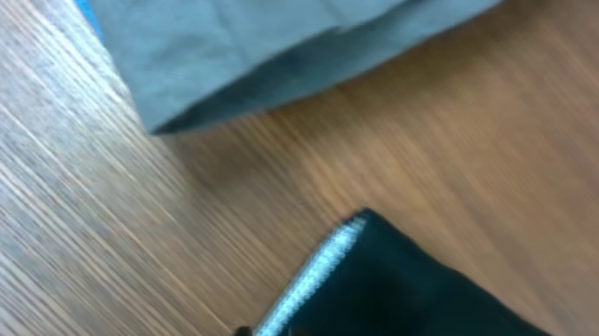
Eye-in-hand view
What is the direct line distance between point column 215, row 160 and point column 121, row 212?
[A] 4 centimetres
[B] 11 centimetres
[C] 7 centimetres
A
Estimate how far from the lens point column 228, row 218 is.
[A] 17 centimetres
[B] 36 centimetres
A
what is distance of point column 134, row 148 to the camera
[A] 17 centimetres
[B] 9 centimetres
[C] 63 centimetres
[D] 32 centimetres
A
Give the 3D distance separating point column 228, row 218 and point column 293, row 267.
[A] 2 centimetres
[B] 5 centimetres
[C] 1 centimetre
[D] 3 centimetres
D
Distance of point column 274, row 137 from the lens?
[A] 18 centimetres
[B] 28 centimetres
A
Need the closer of point column 543, row 145 and point column 293, row 267 to the camera.
[A] point column 293, row 267
[B] point column 543, row 145
A
please estimate depth for point column 121, row 212
[A] 31 centimetres
[B] 16 centimetres
B
How far apart, point to point, are point column 274, row 137 and point column 134, row 148?
[A] 5 centimetres
[B] 10 centimetres
A
